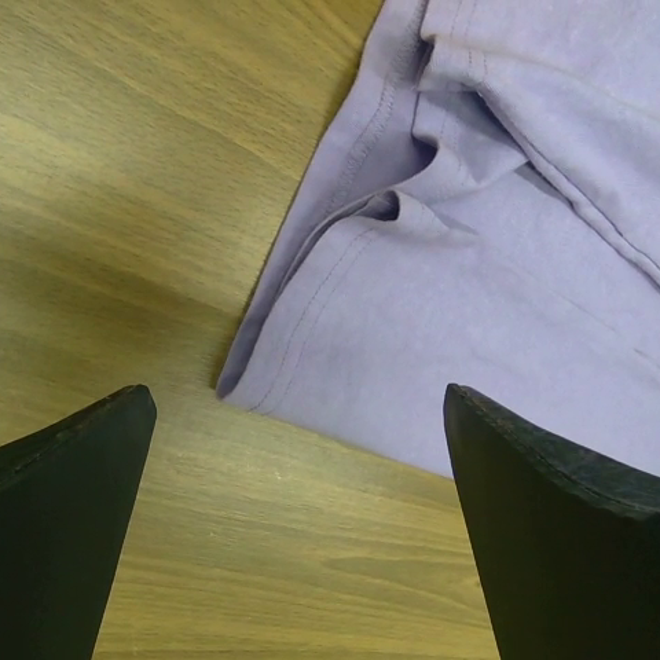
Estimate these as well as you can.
Q: Which way to the cloth at <521, 220> from the tool tip, left or right? Use a full sentence.
A: In this image, the cloth at <521, 220> sits on the gripper's right.
Q: how far do I still have to push forward to be even with the cloth at <521, 220>
Use a full sentence.
A: Counting only the direction the gripper points, the cloth at <521, 220> is ahead of the jaw tips by 11.5cm.
